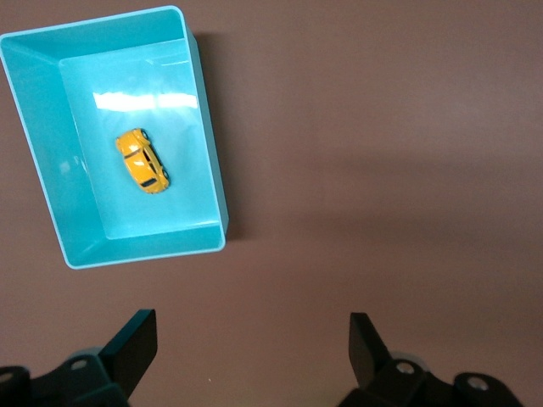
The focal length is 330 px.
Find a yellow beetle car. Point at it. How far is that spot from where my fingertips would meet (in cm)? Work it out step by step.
Where the fingertips would meet: pixel (253, 331), depth ≈ 16.4 cm
Yellow beetle car: pixel (142, 163), depth ≈ 51.0 cm
Forward = object depth − fingertip depth = 51.0 − 16.4 = 34.6 cm
Right of the fingertips ≈ -19.5 cm
Down from the fingertips ≈ -13.1 cm
Distance = √(forward² + right² + down²) = √(34.6² + (-19.5)² + (-13.1)²) = 41.8 cm
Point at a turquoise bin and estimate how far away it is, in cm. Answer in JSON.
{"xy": [91, 80], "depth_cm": 51.2}
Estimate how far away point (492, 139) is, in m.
0.525
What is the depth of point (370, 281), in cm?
58.6
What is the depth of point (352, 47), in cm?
49.7
